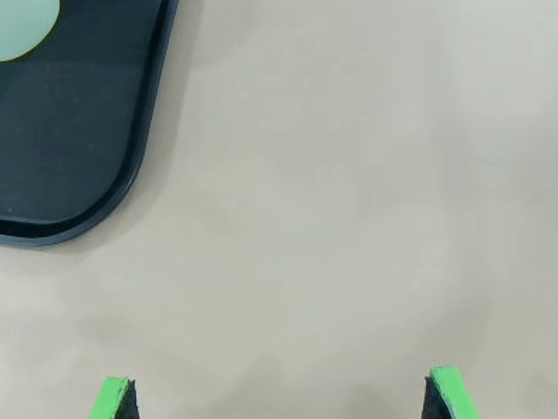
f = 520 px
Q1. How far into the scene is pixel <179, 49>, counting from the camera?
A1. Estimated at 29.5 cm.

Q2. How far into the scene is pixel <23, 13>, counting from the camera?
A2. I'd say 26.2 cm.

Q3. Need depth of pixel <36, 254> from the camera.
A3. Roughly 26.5 cm from the viewpoint.

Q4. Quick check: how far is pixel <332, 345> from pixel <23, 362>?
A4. I'd say 17.0 cm.

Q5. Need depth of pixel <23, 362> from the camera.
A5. Somewhere near 25.1 cm.

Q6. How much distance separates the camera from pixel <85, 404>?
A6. I'd say 24.6 cm.

